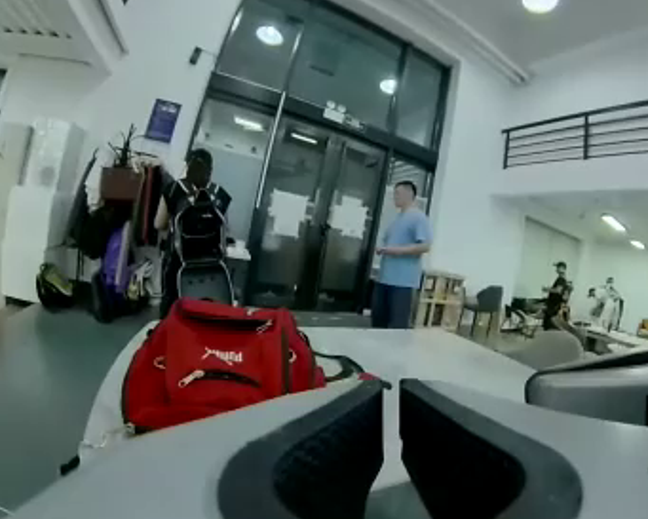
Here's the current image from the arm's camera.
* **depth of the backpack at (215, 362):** 0.5 m
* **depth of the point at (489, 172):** 4.2 m
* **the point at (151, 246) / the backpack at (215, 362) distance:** 2.7 m
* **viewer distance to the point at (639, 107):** 2.0 m
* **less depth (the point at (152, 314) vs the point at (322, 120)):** The point at (152, 314)
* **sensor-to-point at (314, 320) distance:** 3.6 m
